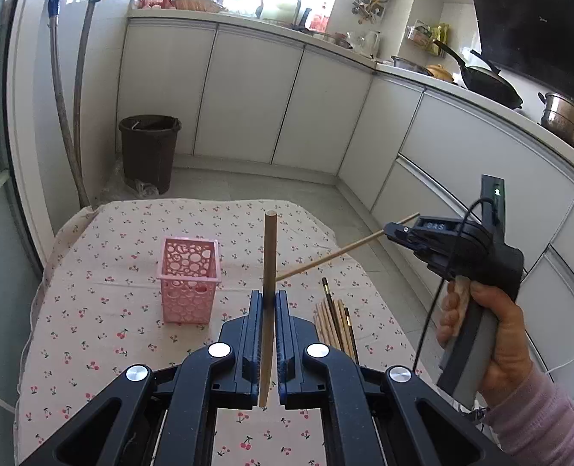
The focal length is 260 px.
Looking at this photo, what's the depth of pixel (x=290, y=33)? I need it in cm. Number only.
92.3
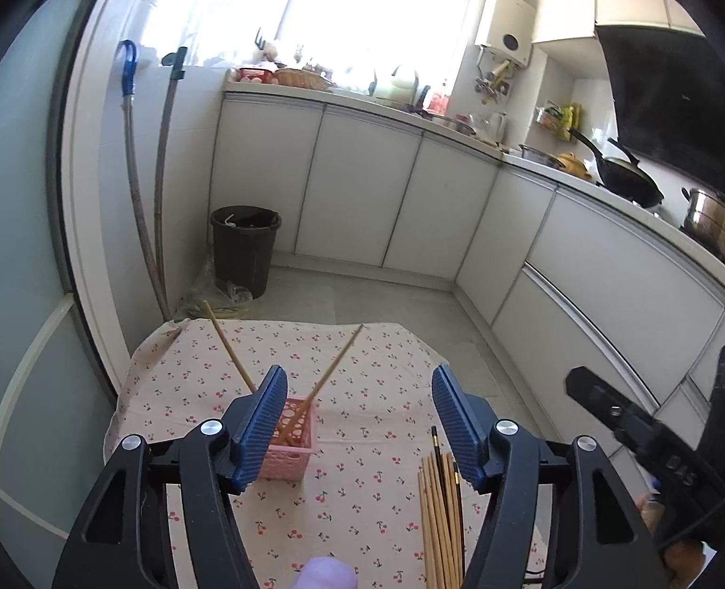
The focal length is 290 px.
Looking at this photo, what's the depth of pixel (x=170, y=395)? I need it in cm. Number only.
36.0
